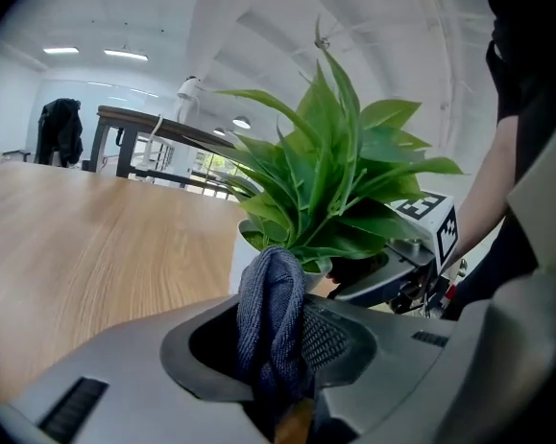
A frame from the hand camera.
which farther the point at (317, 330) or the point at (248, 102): point at (248, 102)
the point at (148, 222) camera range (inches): 8.6
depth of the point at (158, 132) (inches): 17.0
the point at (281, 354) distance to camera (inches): 3.0
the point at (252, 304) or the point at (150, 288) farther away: point at (150, 288)
